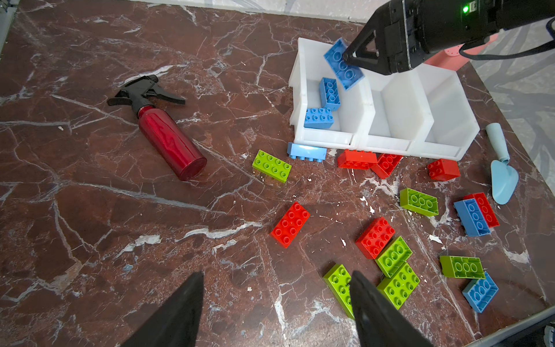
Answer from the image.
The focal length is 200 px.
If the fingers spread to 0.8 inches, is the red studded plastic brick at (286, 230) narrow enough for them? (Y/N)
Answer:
N
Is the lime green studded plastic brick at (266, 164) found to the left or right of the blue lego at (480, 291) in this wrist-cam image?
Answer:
Left
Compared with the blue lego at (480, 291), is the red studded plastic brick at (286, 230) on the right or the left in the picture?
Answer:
Left
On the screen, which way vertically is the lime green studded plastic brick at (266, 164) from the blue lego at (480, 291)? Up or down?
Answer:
Up
